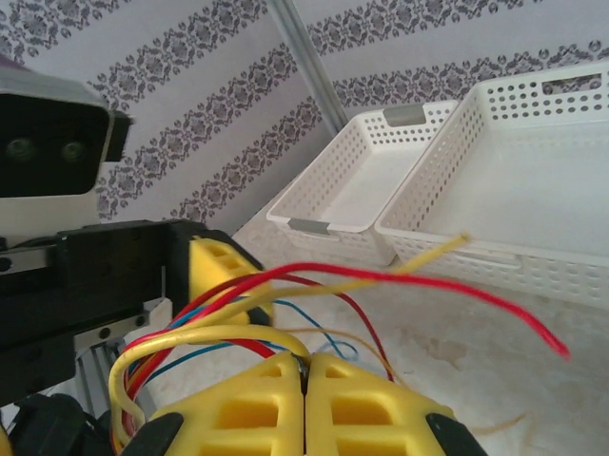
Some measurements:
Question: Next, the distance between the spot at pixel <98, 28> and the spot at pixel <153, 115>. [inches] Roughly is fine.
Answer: It comes to 6 in.

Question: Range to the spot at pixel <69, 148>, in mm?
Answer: Roughly 146 mm from the viewpoint.

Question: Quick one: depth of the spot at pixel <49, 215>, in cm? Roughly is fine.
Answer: I'd estimate 17 cm.

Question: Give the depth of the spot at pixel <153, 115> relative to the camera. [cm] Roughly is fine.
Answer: Estimated at 71 cm.

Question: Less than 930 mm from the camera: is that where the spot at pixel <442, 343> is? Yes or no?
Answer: Yes

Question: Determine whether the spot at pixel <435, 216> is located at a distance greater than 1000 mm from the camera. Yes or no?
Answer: No

